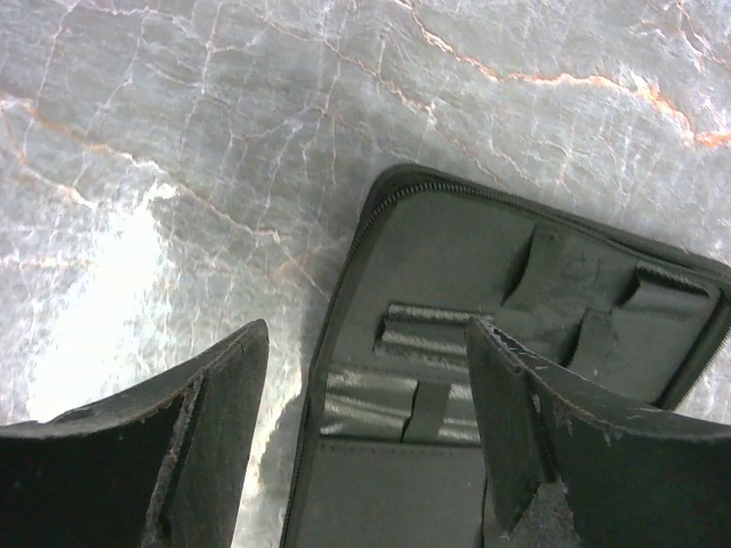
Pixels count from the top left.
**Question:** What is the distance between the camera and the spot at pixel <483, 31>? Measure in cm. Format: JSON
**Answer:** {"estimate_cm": 19.0}

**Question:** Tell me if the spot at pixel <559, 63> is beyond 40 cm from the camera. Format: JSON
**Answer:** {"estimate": false}

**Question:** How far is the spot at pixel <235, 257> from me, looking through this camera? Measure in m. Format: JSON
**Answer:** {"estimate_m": 0.179}

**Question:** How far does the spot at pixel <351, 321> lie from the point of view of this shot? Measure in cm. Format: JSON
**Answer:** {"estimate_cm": 18.8}

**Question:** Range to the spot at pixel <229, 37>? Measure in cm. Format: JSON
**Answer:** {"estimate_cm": 16.1}

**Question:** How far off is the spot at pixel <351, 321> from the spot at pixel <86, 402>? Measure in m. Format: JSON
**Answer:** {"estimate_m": 0.109}

